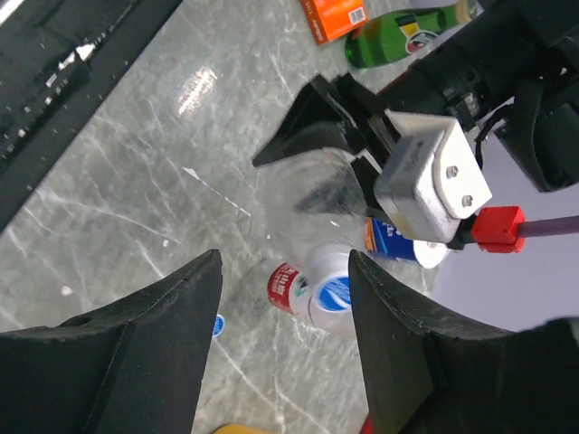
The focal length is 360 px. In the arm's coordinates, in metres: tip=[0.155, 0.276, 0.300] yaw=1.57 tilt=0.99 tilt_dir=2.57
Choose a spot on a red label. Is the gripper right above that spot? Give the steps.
Red label: pixel (284, 276)
Going straight down, the gripper lands at: (119, 213)
Error right in the picture ≈ 0.165 m
Error up in the picture ≈ -0.082 m
Picture right, in the arm's axes = (cos(yaw), sin(yaw)) = (cos(1.57), sin(1.57)) = (0.001, 1.000)
Picture up, in the arm's axes = (-sin(yaw), cos(yaw)) = (-1.000, 0.001)
Move = error right × picture right + error up × picture up = 0.165 × (0.001, 1.000) + (-0.082) × (-1.000, 0.001) = (0.082, 0.165) m
Goal = tip + move = (0.155, 0.276) + (0.082, 0.165) = (0.237, 0.441) m
Distance to move = √(0.082² + 0.165²) = 0.184 m
Lined up (within 0.02 m)? 0.184 ≥ 0.02, so no
